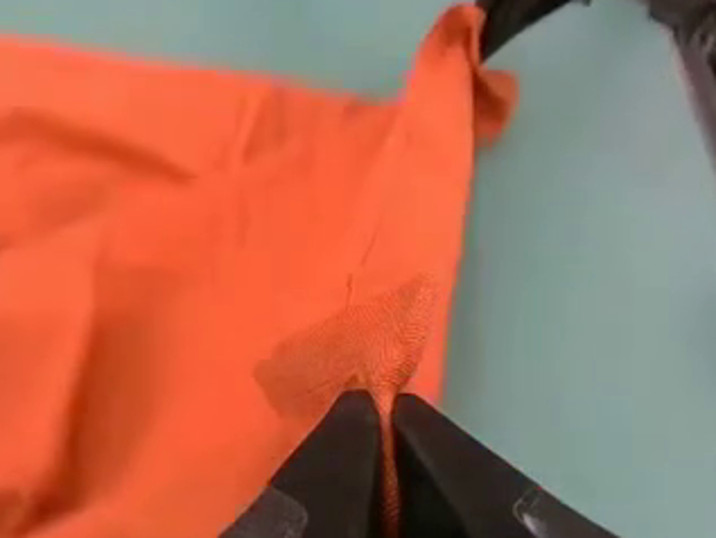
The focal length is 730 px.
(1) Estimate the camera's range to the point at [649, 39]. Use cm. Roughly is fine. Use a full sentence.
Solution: From the lens, the point at [649, 39] is about 64 cm away.
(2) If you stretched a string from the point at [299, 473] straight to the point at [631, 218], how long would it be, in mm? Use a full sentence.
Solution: The distance of the point at [299, 473] from the point at [631, 218] is about 442 mm.
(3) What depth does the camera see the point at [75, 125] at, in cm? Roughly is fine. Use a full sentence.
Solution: The distance between the lens and the point at [75, 125] is 40 cm.
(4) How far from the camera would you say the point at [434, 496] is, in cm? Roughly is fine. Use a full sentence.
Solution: The depth of the point at [434, 496] is 8 cm.
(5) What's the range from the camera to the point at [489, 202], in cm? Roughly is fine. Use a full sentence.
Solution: The camera is separated from the point at [489, 202] by 46 cm.
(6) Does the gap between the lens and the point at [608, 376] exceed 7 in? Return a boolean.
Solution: true
